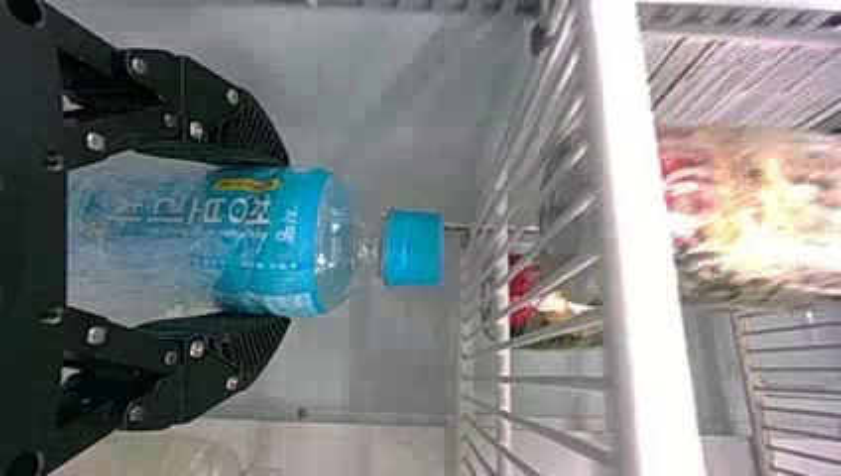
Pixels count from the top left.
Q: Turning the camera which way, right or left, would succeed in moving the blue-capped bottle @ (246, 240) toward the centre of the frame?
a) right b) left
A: b)
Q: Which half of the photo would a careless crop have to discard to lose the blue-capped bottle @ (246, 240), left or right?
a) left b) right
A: a)
